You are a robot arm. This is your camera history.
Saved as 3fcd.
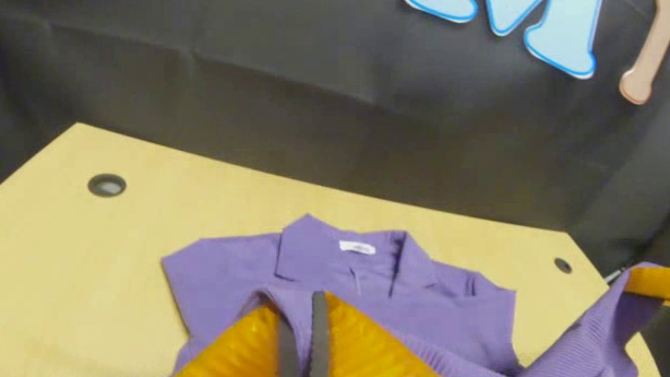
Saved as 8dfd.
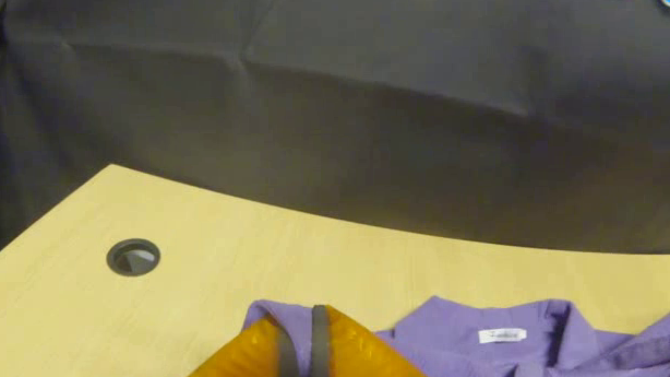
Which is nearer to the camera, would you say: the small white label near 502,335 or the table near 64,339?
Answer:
table
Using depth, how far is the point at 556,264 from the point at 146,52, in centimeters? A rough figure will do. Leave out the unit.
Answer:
66
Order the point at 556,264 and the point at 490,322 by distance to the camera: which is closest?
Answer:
point at 490,322
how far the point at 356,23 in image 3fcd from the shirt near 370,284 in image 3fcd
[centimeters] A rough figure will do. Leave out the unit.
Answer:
45
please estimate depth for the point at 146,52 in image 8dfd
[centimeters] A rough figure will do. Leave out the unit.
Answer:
39
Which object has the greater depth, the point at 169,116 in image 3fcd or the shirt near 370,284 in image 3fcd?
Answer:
point at 169,116 in image 3fcd
